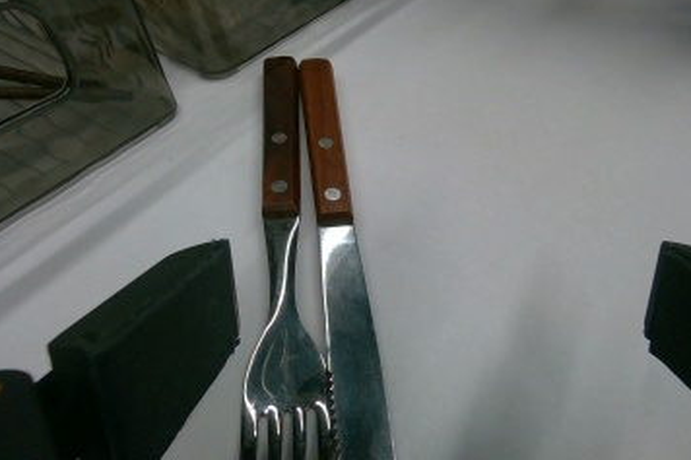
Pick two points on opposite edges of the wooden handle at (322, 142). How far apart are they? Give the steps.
Real span ≈ 1.3 cm
Endpoints: (307, 144), (340, 140)
Span in pixels = √((340 − 307)² + (144 − 140)²) = 33 px
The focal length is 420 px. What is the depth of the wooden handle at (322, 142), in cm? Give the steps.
Distance = focal length × real span ÷ span in pixels = 420 × 1.3 ÷ 33 = 16.5 cm
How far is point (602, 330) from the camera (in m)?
0.139
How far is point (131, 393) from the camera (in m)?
0.057
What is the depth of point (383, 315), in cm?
13.6
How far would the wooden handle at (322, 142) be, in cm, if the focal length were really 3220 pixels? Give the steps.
Distance = focal length × real span ÷ span in pixels = 3220 × 1.3 ÷ 33 = 126.8 cm
